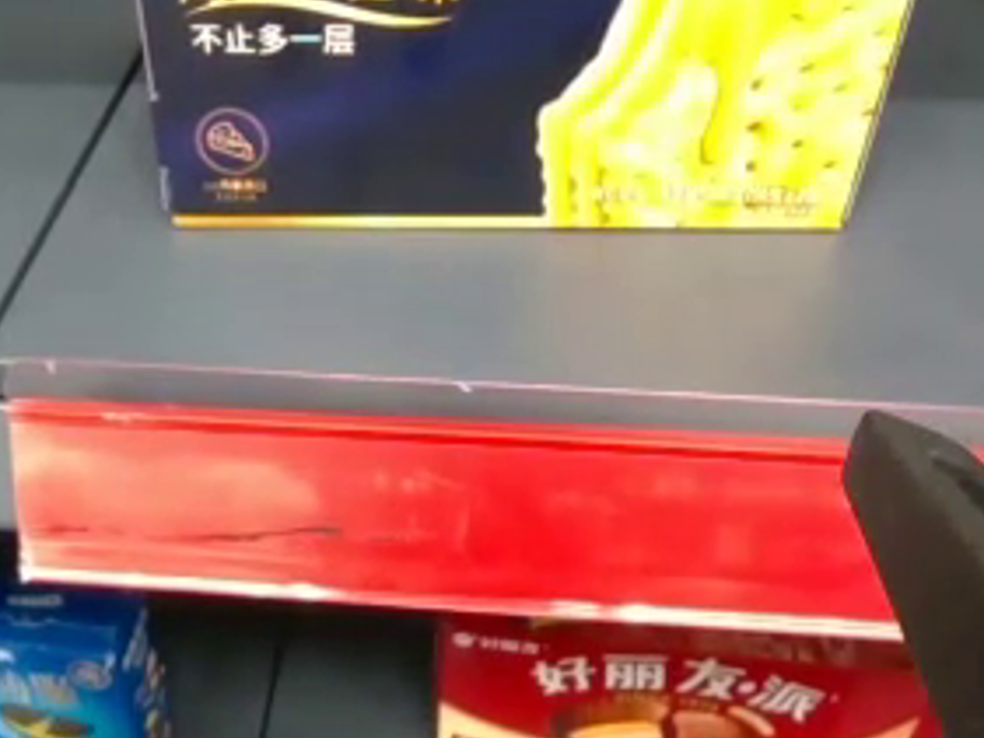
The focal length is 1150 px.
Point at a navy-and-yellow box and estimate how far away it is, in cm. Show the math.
Position in the image: (484, 36)
Endpoints: (145, 40), (898, 40)
Span in the image = 898 − 145 = 753 px
Physical span ≈ 18.6 cm
Depth = focal length × physical span / span in the image = 1150 × 18.6 / 753 = 28.4 cm
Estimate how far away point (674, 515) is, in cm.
25.6
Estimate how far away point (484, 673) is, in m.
0.607
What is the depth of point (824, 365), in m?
0.263
